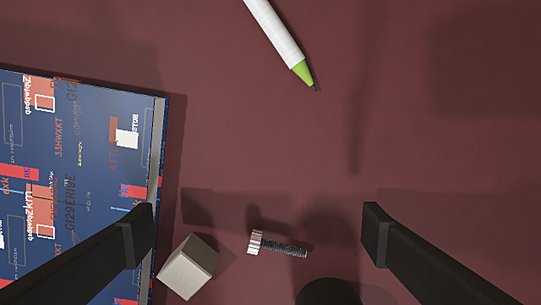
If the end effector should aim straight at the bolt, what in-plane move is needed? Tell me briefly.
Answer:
Roughly 0.8 cm right and 2.2 cm down.
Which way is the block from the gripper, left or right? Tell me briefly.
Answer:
Left, I think.
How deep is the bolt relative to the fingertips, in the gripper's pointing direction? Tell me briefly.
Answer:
Approximately 1.5 cm.
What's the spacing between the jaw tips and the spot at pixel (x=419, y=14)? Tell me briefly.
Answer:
The fingertips are 13.6 cm from the spot at pixel (x=419, y=14).
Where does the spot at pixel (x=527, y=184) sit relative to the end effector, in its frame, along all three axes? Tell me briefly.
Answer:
Head 15.6 cm right, 1.4 cm up and 2.0 cm forward.
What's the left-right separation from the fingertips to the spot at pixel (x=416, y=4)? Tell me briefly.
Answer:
Estimate: 8.1 cm right.
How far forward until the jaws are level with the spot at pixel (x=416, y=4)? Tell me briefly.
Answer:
2.1 cm more.
